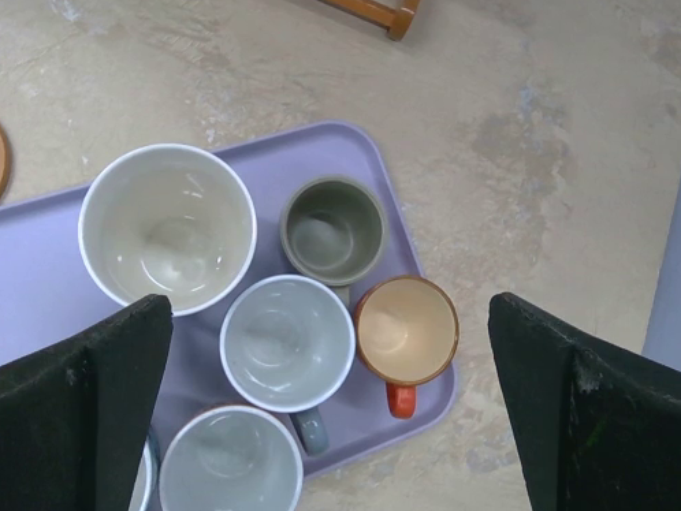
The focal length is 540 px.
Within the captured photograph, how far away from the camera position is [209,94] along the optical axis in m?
0.372

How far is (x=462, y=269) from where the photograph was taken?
1.299 feet

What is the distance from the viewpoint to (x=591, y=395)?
0.092 meters

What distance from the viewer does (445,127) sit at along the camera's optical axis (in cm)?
40.9

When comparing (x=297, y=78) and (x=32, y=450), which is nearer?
(x=32, y=450)

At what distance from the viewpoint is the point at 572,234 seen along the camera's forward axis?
1.378ft

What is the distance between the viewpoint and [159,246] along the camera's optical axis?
0.329m

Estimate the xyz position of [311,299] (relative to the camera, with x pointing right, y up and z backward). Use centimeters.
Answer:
(-1.6, -2.5, -30.0)

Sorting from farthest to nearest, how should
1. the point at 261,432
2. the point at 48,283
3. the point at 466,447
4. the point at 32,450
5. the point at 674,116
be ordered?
the point at 674,116
the point at 466,447
the point at 48,283
the point at 261,432
the point at 32,450

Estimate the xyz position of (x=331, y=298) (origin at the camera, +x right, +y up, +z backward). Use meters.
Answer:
(-0.005, -0.023, -0.286)

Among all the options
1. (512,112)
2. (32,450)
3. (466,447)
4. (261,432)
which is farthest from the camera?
(512,112)

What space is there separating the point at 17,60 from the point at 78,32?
4.4cm

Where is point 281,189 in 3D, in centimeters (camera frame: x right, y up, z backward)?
(-4.1, 4.6, -37.1)

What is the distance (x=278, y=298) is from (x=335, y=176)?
8.1 cm

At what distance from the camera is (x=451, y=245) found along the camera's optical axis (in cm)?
39.7

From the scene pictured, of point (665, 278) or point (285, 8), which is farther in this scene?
point (665, 278)

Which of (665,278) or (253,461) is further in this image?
(665,278)

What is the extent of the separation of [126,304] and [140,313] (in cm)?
13.0

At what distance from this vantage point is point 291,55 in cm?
39.0

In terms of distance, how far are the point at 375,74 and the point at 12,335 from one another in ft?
0.994

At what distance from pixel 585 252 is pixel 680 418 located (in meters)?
0.383

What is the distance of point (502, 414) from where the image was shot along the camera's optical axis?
387mm

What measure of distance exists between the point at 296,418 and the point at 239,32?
27.1 cm
